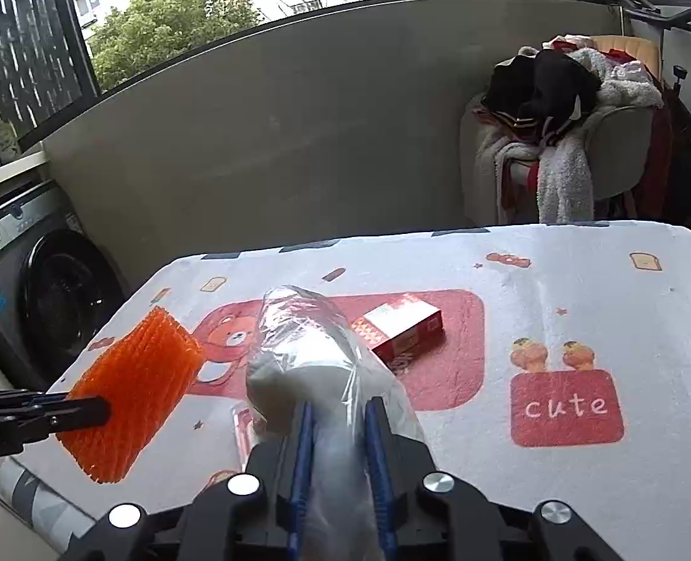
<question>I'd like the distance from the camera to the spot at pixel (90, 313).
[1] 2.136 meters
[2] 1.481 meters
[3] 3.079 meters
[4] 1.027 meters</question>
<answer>4</answer>
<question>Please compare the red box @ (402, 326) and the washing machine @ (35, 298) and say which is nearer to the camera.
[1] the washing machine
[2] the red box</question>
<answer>2</answer>
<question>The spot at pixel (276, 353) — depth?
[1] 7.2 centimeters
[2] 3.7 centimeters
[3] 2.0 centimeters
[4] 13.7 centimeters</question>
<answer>4</answer>
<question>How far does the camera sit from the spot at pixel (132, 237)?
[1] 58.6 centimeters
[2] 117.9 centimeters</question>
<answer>2</answer>
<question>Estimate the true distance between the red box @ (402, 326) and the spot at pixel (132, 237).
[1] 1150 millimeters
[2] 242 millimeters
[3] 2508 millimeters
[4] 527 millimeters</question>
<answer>1</answer>
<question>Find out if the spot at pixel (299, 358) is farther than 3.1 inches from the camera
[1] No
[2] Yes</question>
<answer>2</answer>
